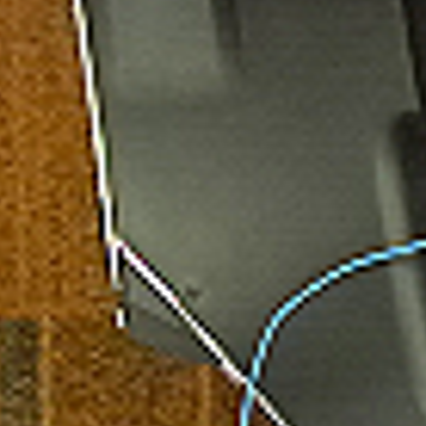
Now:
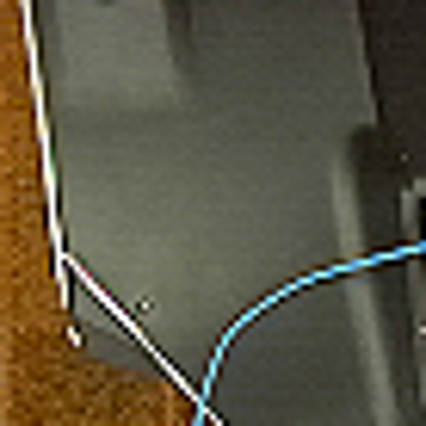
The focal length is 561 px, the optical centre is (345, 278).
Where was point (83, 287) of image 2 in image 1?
[132, 269]
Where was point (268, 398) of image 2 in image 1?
[314, 380]
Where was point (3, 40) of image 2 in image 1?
[40, 32]
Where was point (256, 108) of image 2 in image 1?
[300, 94]
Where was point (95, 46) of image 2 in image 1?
[144, 34]
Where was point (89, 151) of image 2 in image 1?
[139, 138]
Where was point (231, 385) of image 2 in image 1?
[280, 366]
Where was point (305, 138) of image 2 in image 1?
[349, 124]
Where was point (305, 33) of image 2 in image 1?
[349, 19]
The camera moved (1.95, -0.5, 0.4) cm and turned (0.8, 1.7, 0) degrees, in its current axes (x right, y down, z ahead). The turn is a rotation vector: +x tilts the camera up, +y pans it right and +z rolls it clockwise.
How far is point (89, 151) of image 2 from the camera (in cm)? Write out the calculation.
In image 1: (139, 138)
Lens distortion: small
With the camera's turn undone = (139, 138) rotated by (-0.8, -1.7, 0) degrees = (121, 145)
Parallax in x = 121 - 89 = 32 px
Pixels from centre = 121 - 345 = -224 px
Depth = (focal length * move right - pixels from centre * move ahead) / parallax = (561 * 1.95 - (-224) * 0.4) / 32 = (1093.95 - (-89.6)) / 32 = 1183.55 / 32 = 37.0 cm
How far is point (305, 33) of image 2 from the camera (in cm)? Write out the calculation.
In image 1: (349, 19)
Lens distortion: small
With the camera's turn undone = (349, 19) rotated by (-0.8, -1.7, 0) degrees = (332, 28)
Parallax in x = 332 - 305 = 27 px
Pixels from centre = 332 - 345 = -13 px
Depth = (focal length * move right - pixels from centre * move ahead) / parallax = (561 * 1.95 - (-13) * 0.4) / 27 = (1093.95 - (-5.2)) / 27 = 1099.15 / 27 = 40.7 cm
